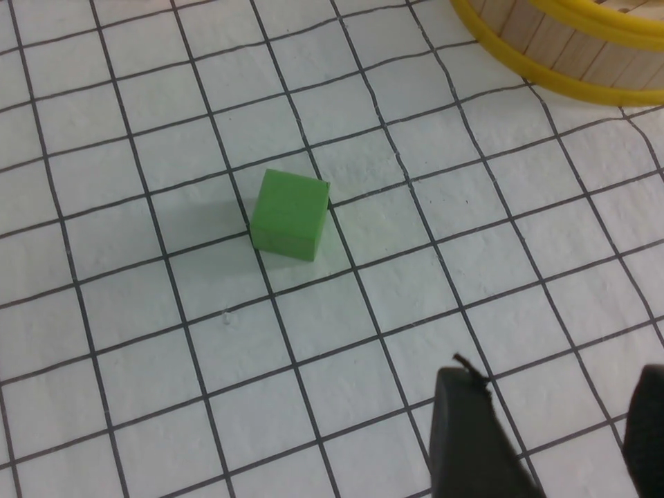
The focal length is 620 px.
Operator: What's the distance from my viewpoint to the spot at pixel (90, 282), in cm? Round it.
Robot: 33 cm
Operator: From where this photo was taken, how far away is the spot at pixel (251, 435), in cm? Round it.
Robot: 31 cm
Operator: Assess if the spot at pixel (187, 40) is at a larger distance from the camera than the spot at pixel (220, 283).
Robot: yes
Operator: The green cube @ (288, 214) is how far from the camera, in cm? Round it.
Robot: 32 cm
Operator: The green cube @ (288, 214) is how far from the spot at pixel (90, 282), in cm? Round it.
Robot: 11 cm
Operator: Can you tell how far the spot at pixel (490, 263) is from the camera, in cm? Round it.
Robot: 35 cm
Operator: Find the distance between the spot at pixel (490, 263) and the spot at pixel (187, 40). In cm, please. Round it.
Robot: 23 cm
